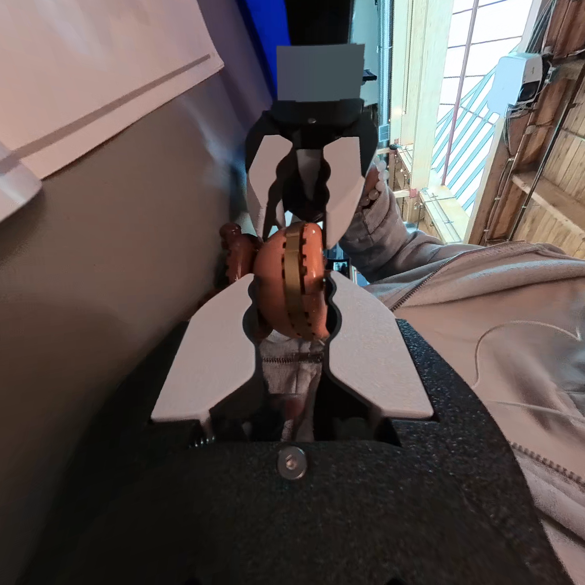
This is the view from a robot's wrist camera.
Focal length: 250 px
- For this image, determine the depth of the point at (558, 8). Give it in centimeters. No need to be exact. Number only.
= 255
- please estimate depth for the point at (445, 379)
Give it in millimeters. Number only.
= 70
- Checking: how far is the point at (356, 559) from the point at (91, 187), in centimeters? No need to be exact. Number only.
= 13
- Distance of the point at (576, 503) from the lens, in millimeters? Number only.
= 157
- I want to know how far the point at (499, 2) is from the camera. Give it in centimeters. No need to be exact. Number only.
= 352
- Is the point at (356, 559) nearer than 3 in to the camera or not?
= Yep.
